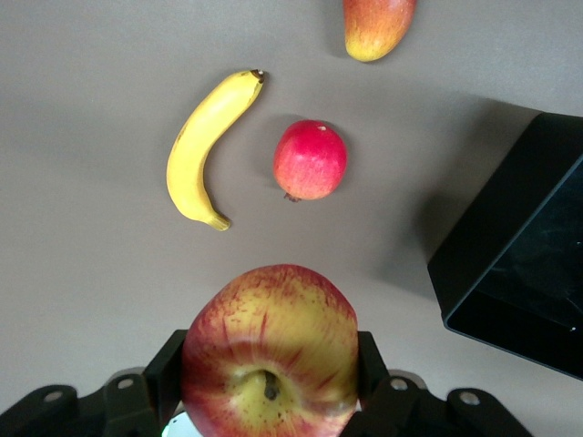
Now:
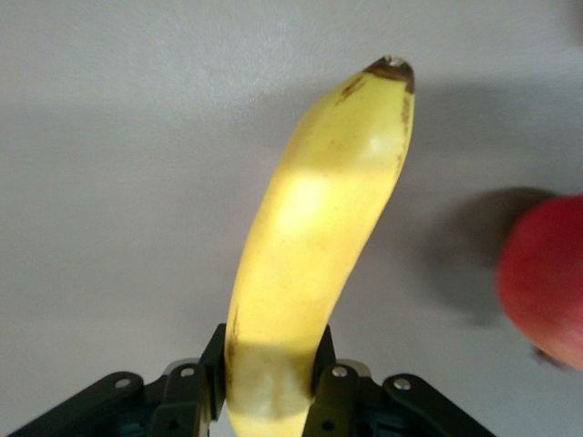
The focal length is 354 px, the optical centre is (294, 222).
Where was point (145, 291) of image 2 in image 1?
[91, 133]
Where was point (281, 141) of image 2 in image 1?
[183, 62]
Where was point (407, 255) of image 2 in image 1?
[242, 141]
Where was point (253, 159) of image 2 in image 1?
[167, 68]
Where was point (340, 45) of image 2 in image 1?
[220, 18]
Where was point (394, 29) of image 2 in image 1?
[247, 19]
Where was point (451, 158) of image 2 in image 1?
[268, 93]
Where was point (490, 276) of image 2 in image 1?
hidden
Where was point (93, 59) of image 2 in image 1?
out of view
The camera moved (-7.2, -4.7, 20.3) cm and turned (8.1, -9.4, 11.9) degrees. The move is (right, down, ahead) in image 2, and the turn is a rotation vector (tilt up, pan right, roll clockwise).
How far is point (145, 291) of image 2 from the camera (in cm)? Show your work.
In image 1: (91, 133)
Lens distortion: small
With the camera's turn undone = (91, 133) rotated by (-8.1, 9.4, -11.9) degrees = (157, 223)
Disparity in y = 223 - 291 = -68 px
Pixels from centre = 223 - 222 = 1 px
Depth = (focal length × move down - pixels from centre × move ahead) / disparity = (354 × (-4.7) - 1 × 20.3) / (-68) = (-1663.8 - 20.3) / (-68) = -1684.1 / (-68) = 24.8 cm
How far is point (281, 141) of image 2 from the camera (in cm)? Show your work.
In image 1: (183, 62)
Lens distortion: small
With the camera's turn undone = (183, 62) rotated by (-8.1, 9.4, -11.9) degrees = (225, 142)
Disparity in x = 225 - 281 = -56 px
Pixels from centre = 225 - 294 = -69 px
Depth = (focal length × move right - pixels from centre × move ahead) / disparity = (354 × (-7.2) - (-69) × 20.3) / (-56) = (-2548.8 - (-1400.7)) / (-56) = -1148.1 / (-56) = 20.5 cm
